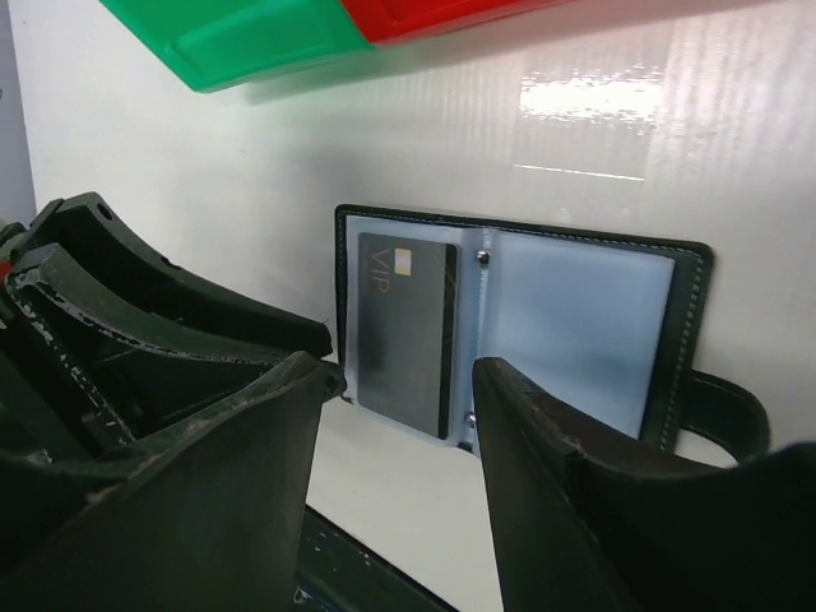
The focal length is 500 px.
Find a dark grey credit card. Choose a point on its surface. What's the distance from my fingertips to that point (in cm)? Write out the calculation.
Where the fingertips would meet: at (396, 365), depth ≈ 14.9 cm
Dark grey credit card: at (406, 298), depth ≈ 22.1 cm
Forward = object depth − fingertip depth = 22.1 − 14.9 = 7.2 cm
Right of the fingertips ≈ 0.3 cm
Down from the fingertips ≈ -2.0 cm
Total distance = √(forward² + right² + down²) = √(7.2² + 0.3² + (-2.0)²) = 7.5 cm
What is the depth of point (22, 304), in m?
0.149
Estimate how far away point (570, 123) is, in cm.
17.4
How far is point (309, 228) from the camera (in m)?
0.265
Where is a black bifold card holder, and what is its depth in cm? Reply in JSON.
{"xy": [593, 313], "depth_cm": 17.6}
